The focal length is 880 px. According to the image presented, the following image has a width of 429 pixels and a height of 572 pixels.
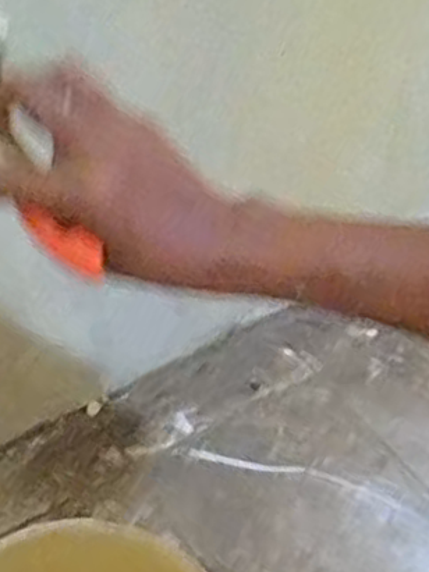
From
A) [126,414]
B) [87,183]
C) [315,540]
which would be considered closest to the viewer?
[87,183]

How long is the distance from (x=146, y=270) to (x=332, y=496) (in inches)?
15.47

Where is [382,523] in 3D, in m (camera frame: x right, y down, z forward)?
(0.131, 0.187, 0.715)

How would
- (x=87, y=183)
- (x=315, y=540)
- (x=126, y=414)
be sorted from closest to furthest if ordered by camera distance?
1. (x=87, y=183)
2. (x=315, y=540)
3. (x=126, y=414)

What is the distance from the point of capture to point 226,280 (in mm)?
413

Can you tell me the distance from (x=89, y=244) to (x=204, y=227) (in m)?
0.052

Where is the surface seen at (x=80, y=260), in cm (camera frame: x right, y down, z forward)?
(-6.1, -1.1, 39.7)

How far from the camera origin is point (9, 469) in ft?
2.367

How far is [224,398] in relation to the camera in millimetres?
800

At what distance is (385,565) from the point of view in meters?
0.694

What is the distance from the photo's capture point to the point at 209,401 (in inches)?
31.37

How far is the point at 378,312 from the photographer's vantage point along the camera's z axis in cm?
42.0

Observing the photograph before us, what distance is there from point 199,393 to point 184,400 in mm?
16

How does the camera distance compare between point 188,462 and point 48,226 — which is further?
point 188,462

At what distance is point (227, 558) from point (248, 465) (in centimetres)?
8.9

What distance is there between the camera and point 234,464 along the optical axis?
0.751 m

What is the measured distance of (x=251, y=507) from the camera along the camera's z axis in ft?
2.358

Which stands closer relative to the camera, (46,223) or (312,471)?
(46,223)

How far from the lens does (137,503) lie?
709mm

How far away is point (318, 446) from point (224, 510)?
10.5cm

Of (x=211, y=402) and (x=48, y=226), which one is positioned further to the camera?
(x=211, y=402)

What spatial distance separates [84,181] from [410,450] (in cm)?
48.2

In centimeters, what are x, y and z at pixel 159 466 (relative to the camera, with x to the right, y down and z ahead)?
(-4.6, 15.1, 73.7)
